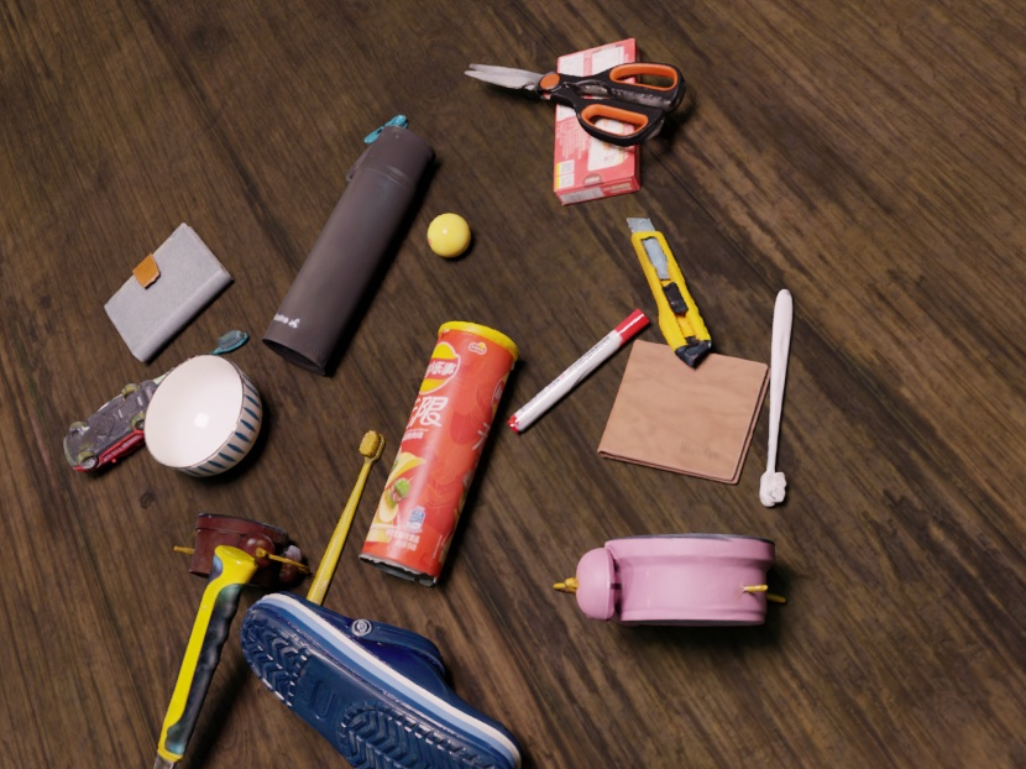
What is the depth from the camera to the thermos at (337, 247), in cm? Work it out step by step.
Edges: (412, 130), (290, 361)
Physical size across the view ≈ 25.2 cm
Size in the image = √((412 − 290)² + (361 − 130)²) = 261 px
Focal length ≈ 1130 px
Distance = focal length × physical size ÷ size in the image = 1130 × 25.2 ÷ 261 = 109.1 cm
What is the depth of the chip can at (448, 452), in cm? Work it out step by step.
Edges: (484, 326), (396, 575)
Physical size across the view ≈ 22.3 cm
Size in the image = √((484 − 396)² + (575 − 326)²) = 264 px
Distance = focal length × physical size ÷ size in the image = 1130 × 22.3 ÷ 264 = 95.5 cm
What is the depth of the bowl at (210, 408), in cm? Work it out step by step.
Edges: (203, 355), (203, 477)
Physical size across the view ≈ 11.6 cm
Size in the image = 477 − 355 = 122 px
Distance = focal length × physical size ÷ size in the image = 1130 × 11.6 ÷ 122 = 107.4 cm
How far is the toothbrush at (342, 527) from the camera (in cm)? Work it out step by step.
Edges: (377, 432), (311, 602)
Physical size across the view ≈ 16.1 cm
Size in the image = √((377 − 311)² + (602 − 432)²) = 182 px
Distance = focal length × physical size ÷ size in the image = 1130 × 16.1 ÷ 182 = 100.0 cm
